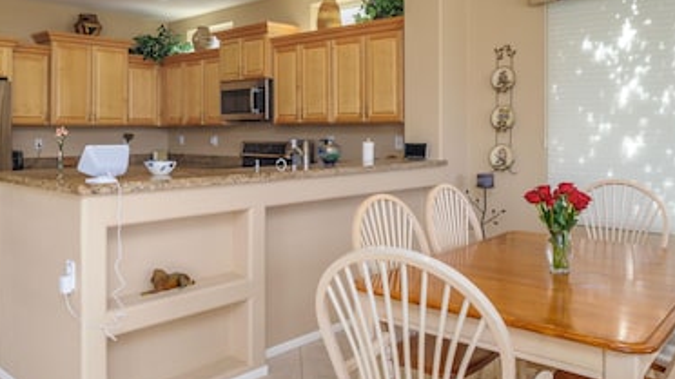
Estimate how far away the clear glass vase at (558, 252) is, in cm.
223.3
